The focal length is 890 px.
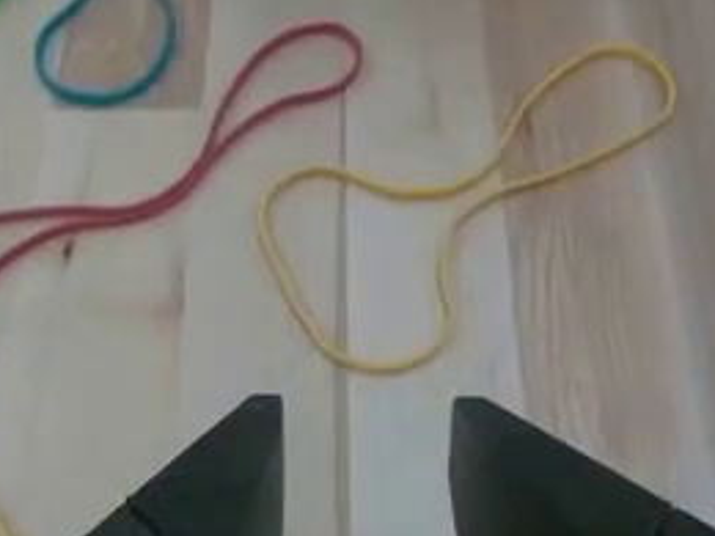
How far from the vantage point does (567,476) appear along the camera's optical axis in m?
0.083

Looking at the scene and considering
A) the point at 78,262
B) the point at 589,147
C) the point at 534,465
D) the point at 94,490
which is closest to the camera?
the point at 534,465

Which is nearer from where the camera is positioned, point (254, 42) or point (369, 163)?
point (369, 163)

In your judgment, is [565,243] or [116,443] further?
[565,243]

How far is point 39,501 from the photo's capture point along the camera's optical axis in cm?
21.1

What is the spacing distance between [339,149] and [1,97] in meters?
0.106

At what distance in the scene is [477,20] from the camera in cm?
29.0

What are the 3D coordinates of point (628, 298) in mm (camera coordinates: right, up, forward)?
(71, -8, 245)

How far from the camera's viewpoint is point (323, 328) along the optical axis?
0.236 metres

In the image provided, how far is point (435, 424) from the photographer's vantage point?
22.5 centimetres

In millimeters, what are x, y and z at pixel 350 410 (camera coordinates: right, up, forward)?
(-2, -36, 226)

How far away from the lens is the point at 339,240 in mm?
249

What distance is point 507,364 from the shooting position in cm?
23.4

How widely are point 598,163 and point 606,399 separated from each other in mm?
73

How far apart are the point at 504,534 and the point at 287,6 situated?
0.234 meters

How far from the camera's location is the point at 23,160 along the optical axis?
0.258 meters

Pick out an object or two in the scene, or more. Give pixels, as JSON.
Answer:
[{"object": "yellow band", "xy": [460, 188]}]

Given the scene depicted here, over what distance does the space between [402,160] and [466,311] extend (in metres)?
0.051
